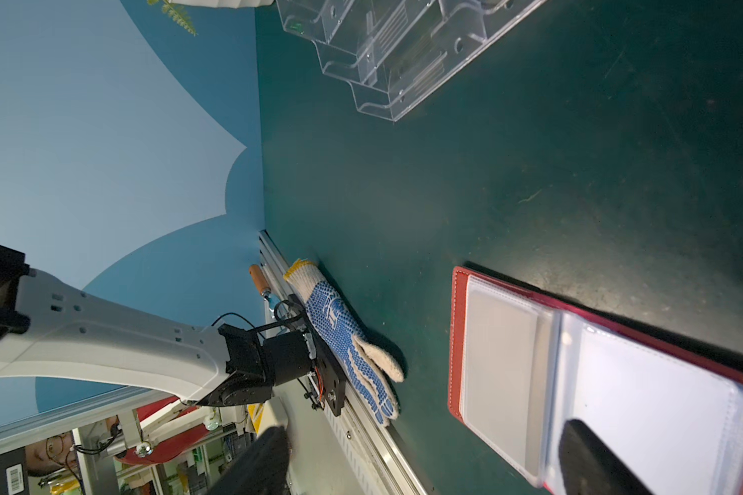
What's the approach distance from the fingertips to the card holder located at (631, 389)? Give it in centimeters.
Approximately 4.2 centimeters.

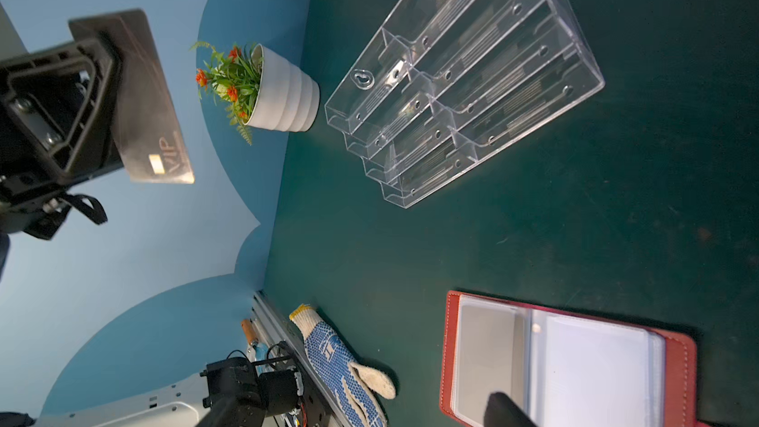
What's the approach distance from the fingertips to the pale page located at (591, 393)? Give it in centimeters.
Approximately 7.2 centimeters.

